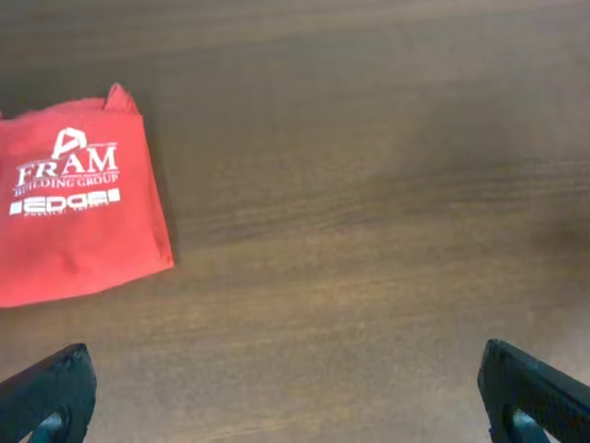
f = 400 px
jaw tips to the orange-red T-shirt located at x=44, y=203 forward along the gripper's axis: 10.4 in
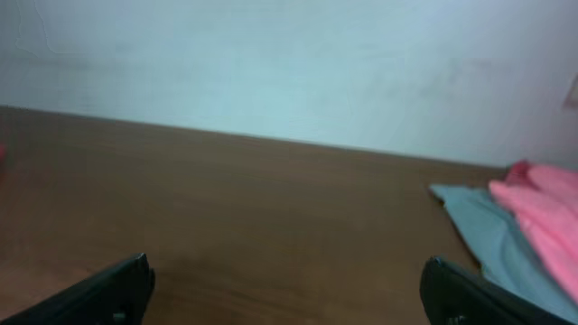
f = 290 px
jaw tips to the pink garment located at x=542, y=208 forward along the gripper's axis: 10.1 in
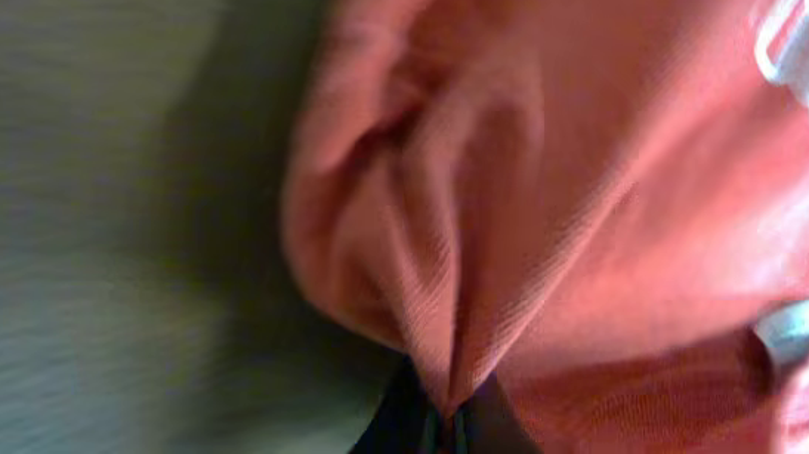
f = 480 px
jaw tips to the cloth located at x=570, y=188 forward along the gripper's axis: 1.0 in
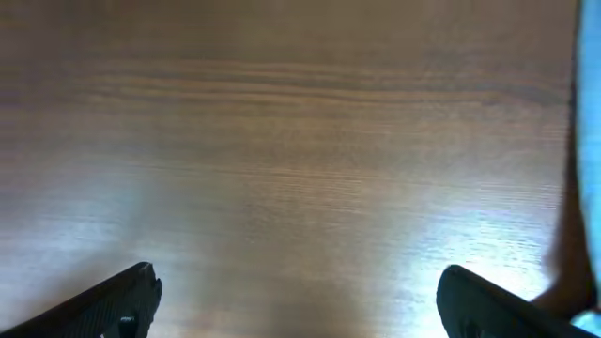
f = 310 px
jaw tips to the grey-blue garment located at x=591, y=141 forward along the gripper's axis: 6.2 in
